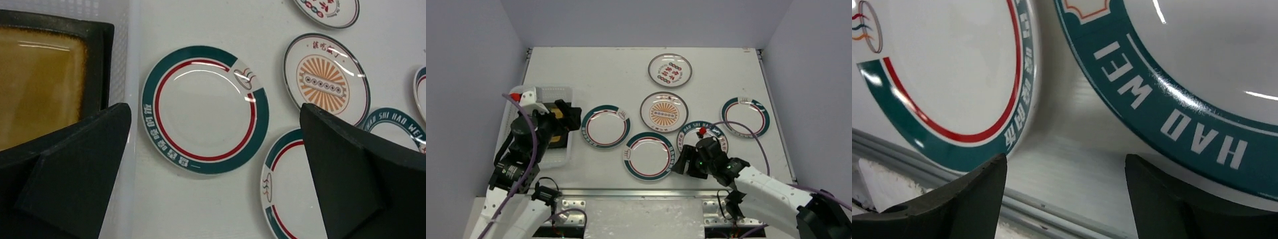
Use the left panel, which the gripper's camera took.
Query: Do you know how far the fingertips are from the amber square plate at (34, 82)?
(A) 29 centimetres
(B) 62 centimetres
Result: A
